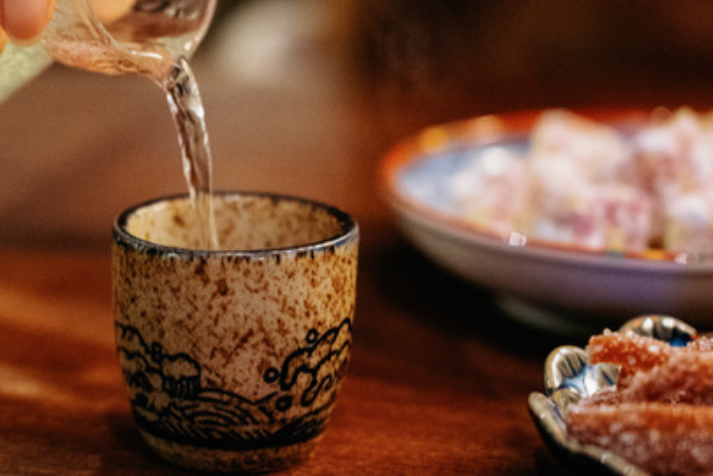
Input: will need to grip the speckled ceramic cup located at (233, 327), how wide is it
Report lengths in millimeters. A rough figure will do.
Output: Looks like 52 millimetres.
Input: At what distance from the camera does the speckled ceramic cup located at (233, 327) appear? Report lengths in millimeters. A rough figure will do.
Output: 298 millimetres, roughly.
